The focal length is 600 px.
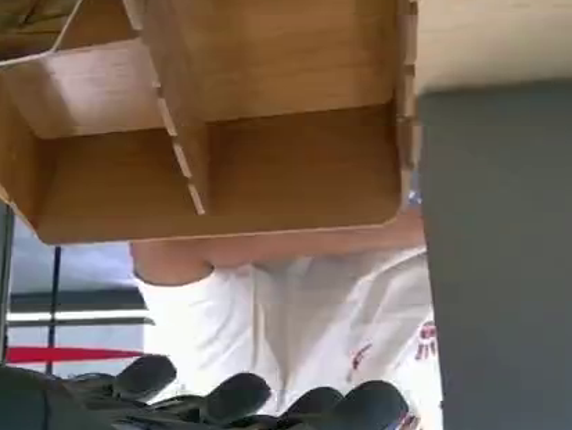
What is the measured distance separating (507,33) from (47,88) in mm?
281

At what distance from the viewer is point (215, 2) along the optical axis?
0.262 meters

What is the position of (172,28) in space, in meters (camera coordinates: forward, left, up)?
(0.261, 0.050, 0.080)

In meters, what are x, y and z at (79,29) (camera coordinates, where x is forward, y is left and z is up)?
(0.227, 0.079, 0.070)

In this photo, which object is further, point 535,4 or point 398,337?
point 398,337

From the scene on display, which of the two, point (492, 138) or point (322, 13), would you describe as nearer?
point (322, 13)

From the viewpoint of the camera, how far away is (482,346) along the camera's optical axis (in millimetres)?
357

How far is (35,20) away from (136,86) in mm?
110

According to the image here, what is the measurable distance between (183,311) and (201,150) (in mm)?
380

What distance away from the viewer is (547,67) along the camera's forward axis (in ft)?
1.430

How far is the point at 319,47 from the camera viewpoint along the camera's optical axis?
283mm

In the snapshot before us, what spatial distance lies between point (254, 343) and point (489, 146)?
0.393 meters

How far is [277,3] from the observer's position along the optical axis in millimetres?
264

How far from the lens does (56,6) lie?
19.5cm

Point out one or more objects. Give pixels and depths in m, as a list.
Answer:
- wooden tray [216,189]: 0.306 m

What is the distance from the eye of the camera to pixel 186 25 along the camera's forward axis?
271 mm

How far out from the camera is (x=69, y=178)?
1.051 ft

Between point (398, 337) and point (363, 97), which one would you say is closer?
point (363, 97)
